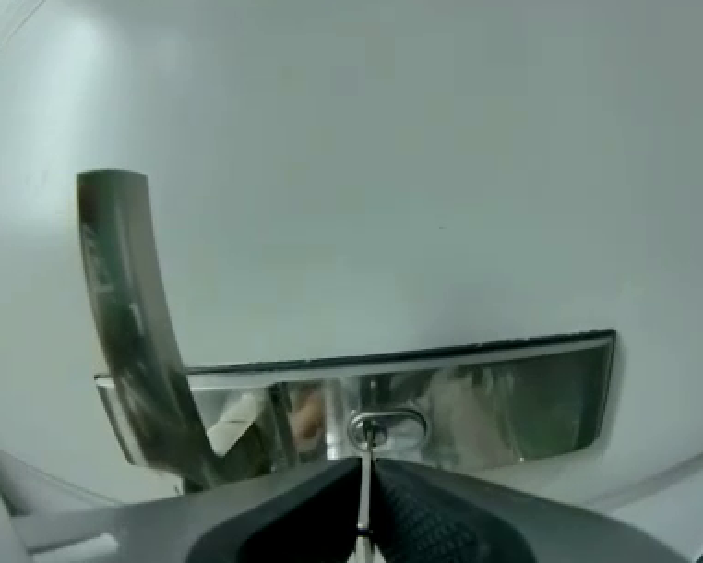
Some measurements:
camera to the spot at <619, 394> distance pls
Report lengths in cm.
Approx. 11.5 centimeters.
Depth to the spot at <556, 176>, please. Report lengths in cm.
Approx. 11.3 centimeters.
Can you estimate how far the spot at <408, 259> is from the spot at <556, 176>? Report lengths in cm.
Approx. 8.4 centimeters.
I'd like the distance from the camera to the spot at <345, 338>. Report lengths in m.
Approx. 0.133 meters.
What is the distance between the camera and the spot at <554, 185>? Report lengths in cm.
Approx. 11.4 centimeters.
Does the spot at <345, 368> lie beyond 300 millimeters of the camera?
Nope.
